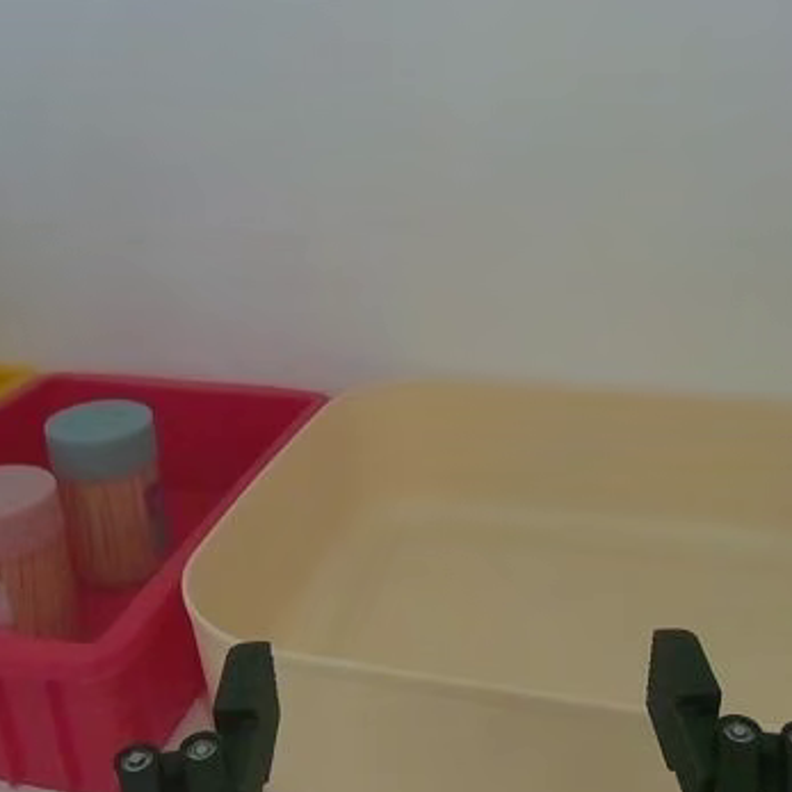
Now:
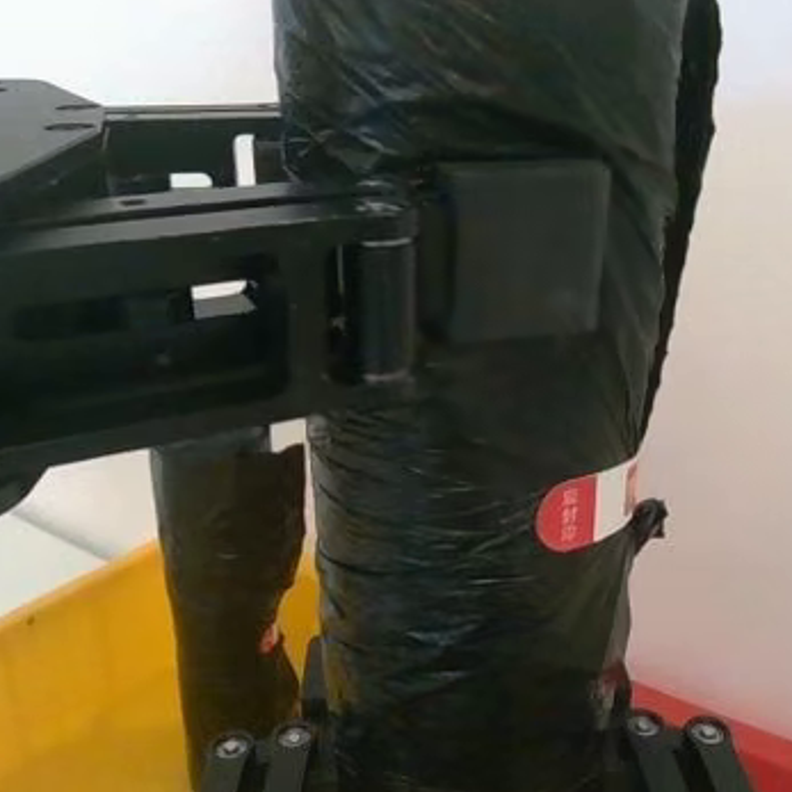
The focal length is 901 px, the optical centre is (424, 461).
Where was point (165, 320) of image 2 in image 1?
moved
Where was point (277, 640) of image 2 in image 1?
out of view
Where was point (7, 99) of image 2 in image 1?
out of view
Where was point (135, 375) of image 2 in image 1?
moved
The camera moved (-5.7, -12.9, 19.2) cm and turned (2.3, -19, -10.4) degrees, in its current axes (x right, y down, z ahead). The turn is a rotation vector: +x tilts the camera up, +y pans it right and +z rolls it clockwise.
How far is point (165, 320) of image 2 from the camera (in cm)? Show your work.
Match in image 1: it moved, so can't triangulate
Depth ≈ 8.5 cm
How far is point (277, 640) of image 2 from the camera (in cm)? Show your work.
Match in image 1: out of view, so can't triangulate
Depth ≈ 36.8 cm
